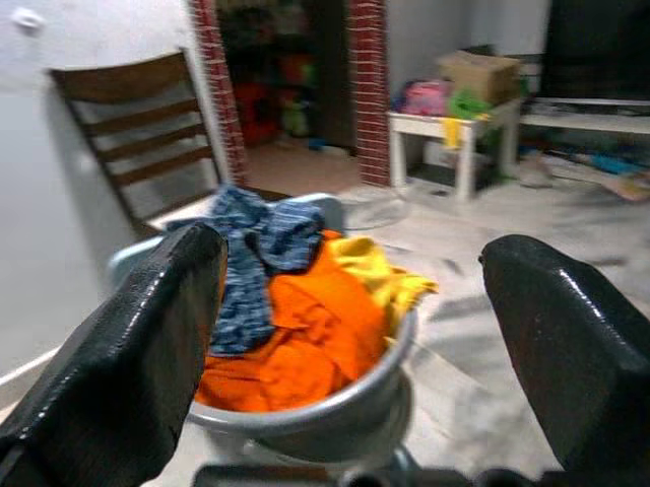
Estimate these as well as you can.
In this picture, how far from the camera is the grey bucket @ (x=335, y=427)? (Unit: mm) Digits only. 403
If I'm looking through this camera, how far away is the blue checked shirt @ (x=255, y=249)? (Unit: mm) Digits only. 528
What's the z-distance of point (x=211, y=53) from the camera? (Unit: mm) Digits only. 1368
Camera-to-point (x=91, y=152) range? (Unit: mm) Digits only. 1157
What's the distance from my viewpoint to point (x=370, y=322)? (Unit: mm) Digits only. 476
Camera distance of point (x=392, y=339)? (Unit: mm) Digits only. 489
distance from camera to point (x=537, y=321)? (Unit: mm) Digits only. 78
please estimate depth for point (x=520, y=328)
(Unit: mm) Digits only. 86
